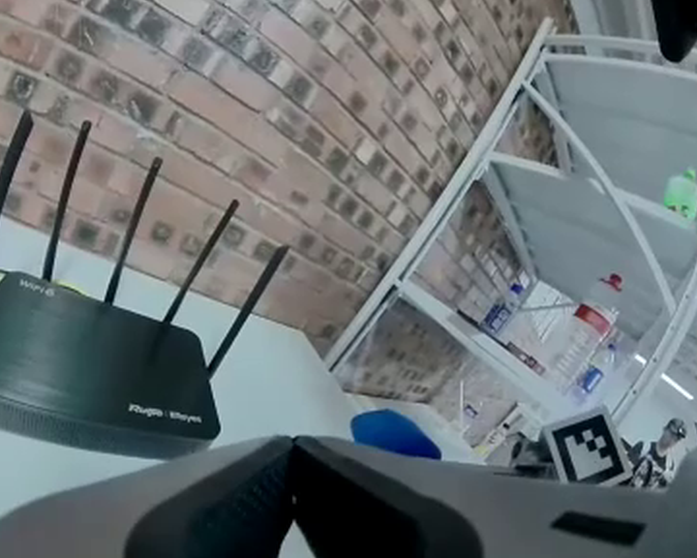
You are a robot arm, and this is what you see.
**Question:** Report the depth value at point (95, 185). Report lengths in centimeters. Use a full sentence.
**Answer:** Relative to the camera, point (95, 185) sits at a depth of 36.6cm.

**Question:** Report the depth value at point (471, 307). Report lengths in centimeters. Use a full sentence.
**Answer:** Relative to the camera, point (471, 307) sits at a depth of 126.2cm.

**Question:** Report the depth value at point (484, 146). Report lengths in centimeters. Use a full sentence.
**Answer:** Relative to the camera, point (484, 146) sits at a depth of 76.3cm.

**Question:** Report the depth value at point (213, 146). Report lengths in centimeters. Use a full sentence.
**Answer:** Relative to the camera, point (213, 146) sits at a depth of 45.8cm.

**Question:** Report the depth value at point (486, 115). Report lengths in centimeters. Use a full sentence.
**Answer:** Relative to the camera, point (486, 115) sits at a depth of 80.8cm.

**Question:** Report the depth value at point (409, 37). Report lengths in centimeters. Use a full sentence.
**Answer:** Relative to the camera, point (409, 37) sits at a depth of 56.7cm.

